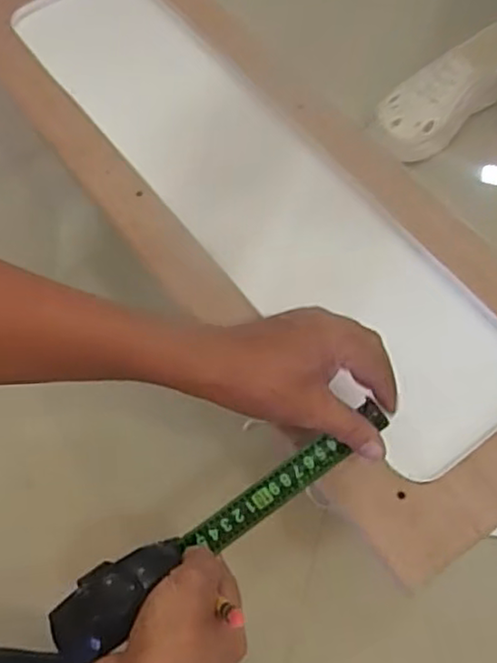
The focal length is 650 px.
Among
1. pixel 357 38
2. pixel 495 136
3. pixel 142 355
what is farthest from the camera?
pixel 357 38

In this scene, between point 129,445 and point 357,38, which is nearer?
point 129,445

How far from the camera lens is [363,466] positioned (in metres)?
0.482

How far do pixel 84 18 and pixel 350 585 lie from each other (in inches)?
26.61

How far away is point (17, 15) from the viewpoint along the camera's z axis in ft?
2.141

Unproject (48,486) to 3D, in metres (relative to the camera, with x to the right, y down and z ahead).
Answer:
(-0.246, 0.190, 0.783)

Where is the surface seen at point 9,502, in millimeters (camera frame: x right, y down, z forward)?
(-292, 209, 776)

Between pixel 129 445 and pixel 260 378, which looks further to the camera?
pixel 129 445

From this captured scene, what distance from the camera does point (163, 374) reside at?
39.4 cm

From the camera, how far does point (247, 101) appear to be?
657 mm

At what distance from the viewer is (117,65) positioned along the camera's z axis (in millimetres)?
697

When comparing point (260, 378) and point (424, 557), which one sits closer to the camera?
point (260, 378)

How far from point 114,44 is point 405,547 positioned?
574 millimetres

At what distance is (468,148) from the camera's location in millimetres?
990

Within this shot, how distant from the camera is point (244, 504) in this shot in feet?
1.430

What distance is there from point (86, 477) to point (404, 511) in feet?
1.482

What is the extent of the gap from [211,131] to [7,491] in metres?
0.489

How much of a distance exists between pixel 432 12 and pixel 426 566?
1151mm

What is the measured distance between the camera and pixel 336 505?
18.65 inches

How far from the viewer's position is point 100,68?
70.0 centimetres

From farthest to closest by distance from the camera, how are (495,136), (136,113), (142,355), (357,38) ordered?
(357,38)
(495,136)
(136,113)
(142,355)

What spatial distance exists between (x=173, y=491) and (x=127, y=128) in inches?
16.70

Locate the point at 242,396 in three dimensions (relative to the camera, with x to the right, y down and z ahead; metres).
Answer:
(-0.004, 0.040, 0.403)
